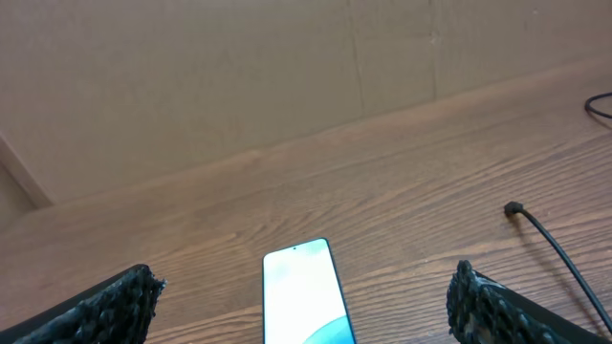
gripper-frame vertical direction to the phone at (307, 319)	down
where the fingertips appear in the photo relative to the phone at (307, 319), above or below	above
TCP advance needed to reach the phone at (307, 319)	11 cm
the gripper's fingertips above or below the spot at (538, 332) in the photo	above
